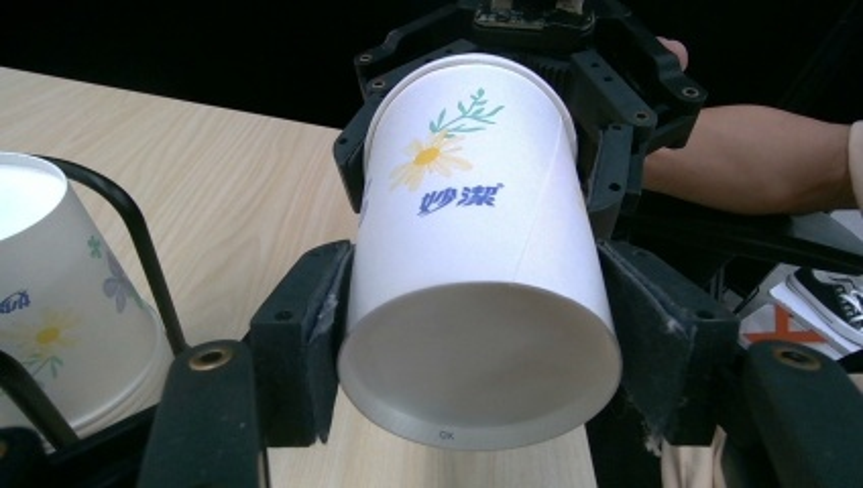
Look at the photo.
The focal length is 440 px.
> What length does the cup at (481, 350) have?
8.8 centimetres
> From this photo, how wide is the cup at (481, 350)?
4.5 centimetres
> How far is the cup at (481, 350) from where the picture was taken?
7.6 centimetres
